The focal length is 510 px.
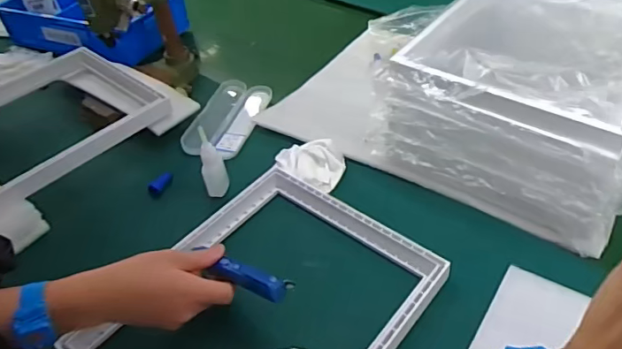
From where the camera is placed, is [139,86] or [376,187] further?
[139,86]

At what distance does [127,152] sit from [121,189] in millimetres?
62

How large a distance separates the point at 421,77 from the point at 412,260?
21.0 centimetres

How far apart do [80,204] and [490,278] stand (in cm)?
51.8

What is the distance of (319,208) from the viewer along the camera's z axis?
25.85 inches

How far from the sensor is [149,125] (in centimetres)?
77.1

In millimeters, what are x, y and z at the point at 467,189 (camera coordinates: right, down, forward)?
(183, 17, 593)

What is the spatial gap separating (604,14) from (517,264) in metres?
0.36

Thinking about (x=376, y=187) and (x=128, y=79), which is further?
(x=128, y=79)

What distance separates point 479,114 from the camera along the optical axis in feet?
1.86

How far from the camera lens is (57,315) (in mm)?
468

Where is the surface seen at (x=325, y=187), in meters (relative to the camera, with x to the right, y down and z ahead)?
(0.020, 0.016, 0.694)

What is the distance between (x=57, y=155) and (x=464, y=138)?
1.750ft

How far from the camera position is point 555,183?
55.5 centimetres

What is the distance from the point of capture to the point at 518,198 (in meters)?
0.57

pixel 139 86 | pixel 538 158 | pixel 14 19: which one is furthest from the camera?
pixel 14 19

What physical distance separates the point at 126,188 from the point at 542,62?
1.856ft

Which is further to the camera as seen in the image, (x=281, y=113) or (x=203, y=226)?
(x=281, y=113)

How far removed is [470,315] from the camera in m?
0.54

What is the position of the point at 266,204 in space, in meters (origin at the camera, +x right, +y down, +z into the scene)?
(-0.057, 0.038, 0.681)

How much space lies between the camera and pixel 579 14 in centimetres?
66.5

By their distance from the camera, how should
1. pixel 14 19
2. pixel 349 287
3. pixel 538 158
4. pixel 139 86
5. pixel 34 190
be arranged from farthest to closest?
pixel 14 19 > pixel 139 86 > pixel 34 190 > pixel 349 287 > pixel 538 158

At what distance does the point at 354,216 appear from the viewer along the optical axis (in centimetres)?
63.6
